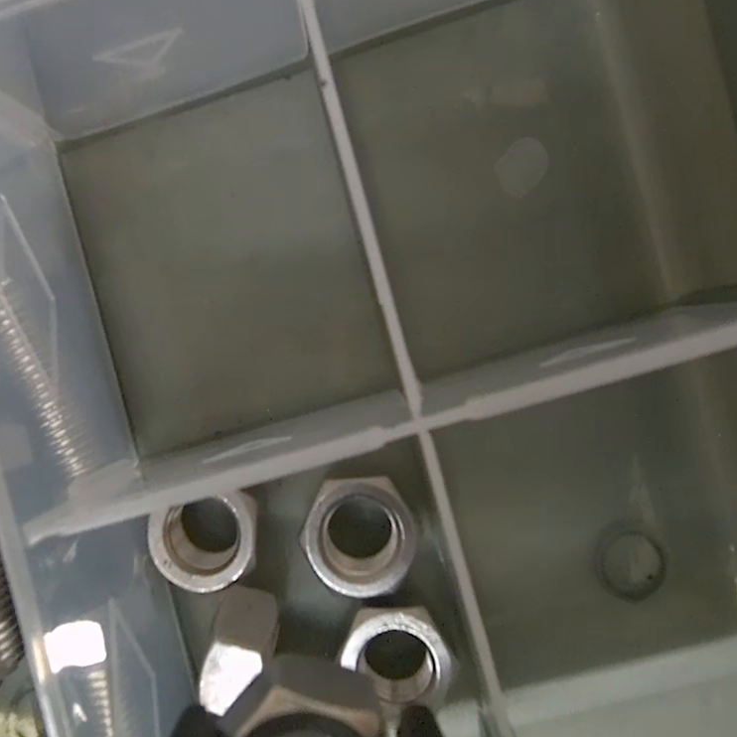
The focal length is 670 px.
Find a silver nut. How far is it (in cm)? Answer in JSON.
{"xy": [368, 502], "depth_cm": 14.8}
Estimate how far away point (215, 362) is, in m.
0.153
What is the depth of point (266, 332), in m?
0.152
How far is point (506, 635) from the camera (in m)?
0.151
